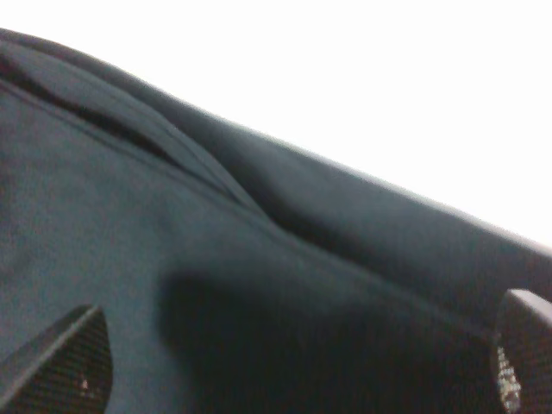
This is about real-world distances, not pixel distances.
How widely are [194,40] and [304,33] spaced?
4.3cm

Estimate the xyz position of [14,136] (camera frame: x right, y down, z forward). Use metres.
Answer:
(-0.105, -0.027, 0.213)

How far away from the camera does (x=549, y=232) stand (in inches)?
6.41

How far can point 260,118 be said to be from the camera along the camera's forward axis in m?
0.19

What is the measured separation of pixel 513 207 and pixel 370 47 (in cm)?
7.4

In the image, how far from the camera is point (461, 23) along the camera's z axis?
18.4cm

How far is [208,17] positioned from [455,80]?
9.6cm

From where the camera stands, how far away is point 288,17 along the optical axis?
0.20 meters

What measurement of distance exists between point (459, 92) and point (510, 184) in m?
0.04

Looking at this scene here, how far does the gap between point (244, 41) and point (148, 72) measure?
0.127 ft

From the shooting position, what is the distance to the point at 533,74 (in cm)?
17.6

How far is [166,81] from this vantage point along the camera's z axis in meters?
0.20

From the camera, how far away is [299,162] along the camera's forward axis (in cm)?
18.0

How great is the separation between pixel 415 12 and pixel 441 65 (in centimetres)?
2.3

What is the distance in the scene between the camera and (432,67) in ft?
0.60

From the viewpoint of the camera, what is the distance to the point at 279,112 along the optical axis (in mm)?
188

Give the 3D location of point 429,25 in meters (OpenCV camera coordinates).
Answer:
(0.054, -0.063, 0.186)

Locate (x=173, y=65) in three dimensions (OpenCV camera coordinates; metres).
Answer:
(-0.039, -0.053, 0.202)
